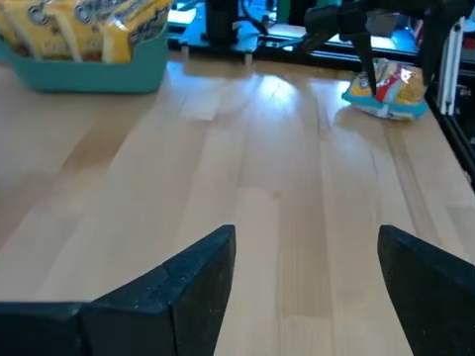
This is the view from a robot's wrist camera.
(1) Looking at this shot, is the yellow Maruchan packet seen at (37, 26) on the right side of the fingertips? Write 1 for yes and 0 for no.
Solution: 0
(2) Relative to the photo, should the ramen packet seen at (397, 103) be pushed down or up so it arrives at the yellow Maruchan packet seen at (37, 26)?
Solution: up
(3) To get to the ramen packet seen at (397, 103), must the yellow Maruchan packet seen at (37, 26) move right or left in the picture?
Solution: right
